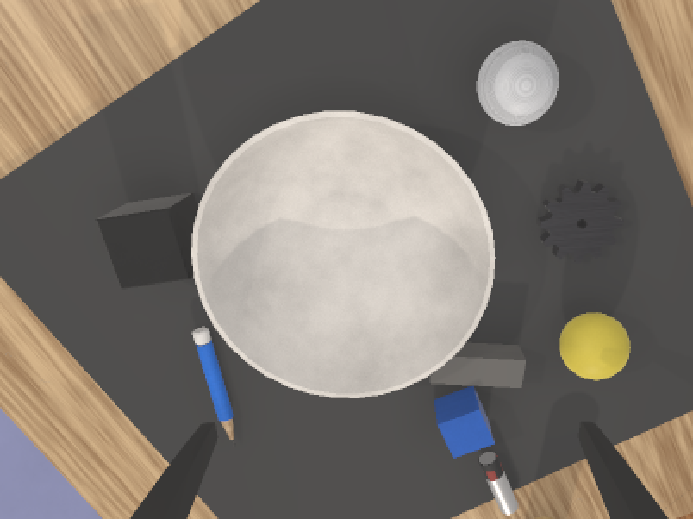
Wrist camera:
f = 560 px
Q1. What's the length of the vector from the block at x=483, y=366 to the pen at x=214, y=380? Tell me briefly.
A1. Approximately 18.1 centimeters.

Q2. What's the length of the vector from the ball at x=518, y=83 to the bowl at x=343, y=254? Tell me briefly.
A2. Approximately 14.4 centimeters.

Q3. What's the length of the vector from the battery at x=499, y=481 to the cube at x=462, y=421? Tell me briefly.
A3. Approximately 7.2 centimeters.

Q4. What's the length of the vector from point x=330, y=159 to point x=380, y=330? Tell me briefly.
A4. Approximately 11.3 centimeters.

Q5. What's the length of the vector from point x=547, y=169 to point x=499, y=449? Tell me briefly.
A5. Approximately 20.6 centimeters.

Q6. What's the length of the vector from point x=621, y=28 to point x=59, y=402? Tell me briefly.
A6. Approximately 44.0 centimeters.

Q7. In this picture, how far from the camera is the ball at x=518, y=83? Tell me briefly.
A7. Close to 27.6 centimeters.

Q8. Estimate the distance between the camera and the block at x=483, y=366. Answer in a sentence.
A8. The block at x=483, y=366 sits about 35.2 centimeters away.

